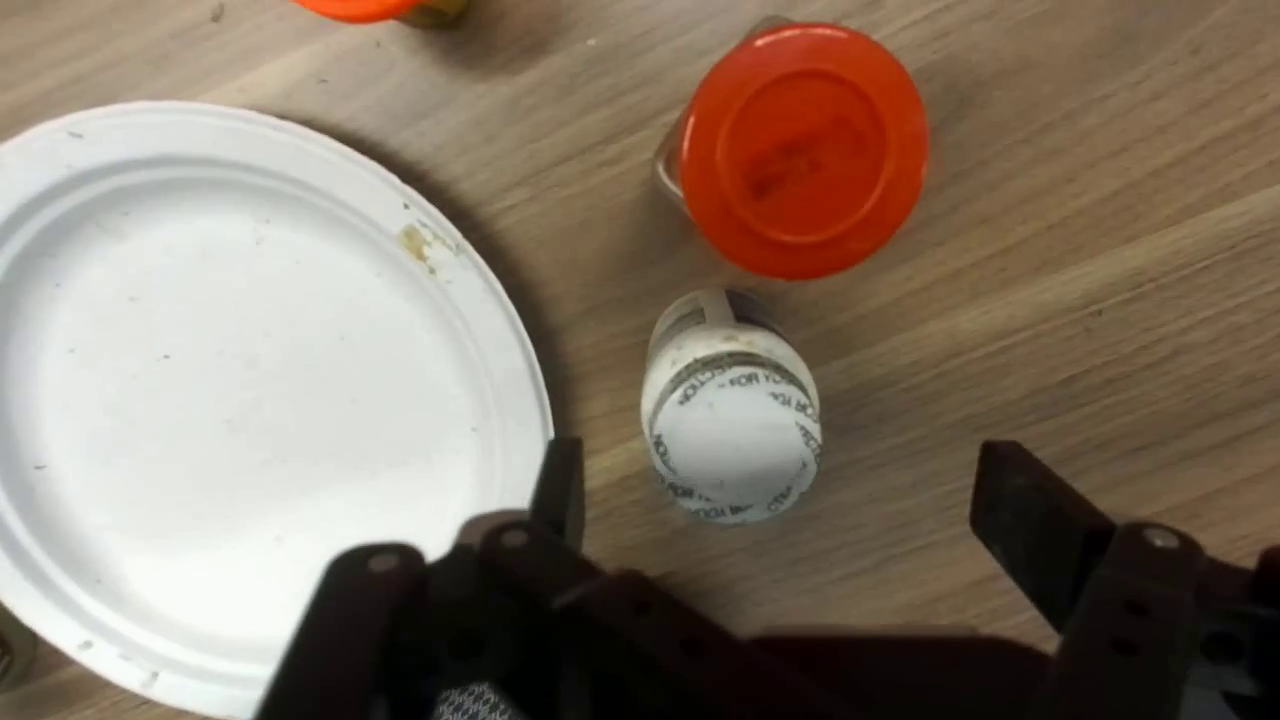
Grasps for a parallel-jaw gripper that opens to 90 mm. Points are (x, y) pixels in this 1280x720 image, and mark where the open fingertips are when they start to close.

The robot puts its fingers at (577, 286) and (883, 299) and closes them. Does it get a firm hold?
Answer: No

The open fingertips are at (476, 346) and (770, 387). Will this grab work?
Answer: No

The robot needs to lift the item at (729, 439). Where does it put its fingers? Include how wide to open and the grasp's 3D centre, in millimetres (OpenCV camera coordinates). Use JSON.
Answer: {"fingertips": [[610, 427], [850, 371]], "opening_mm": 64, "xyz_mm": [22, 9, 191]}

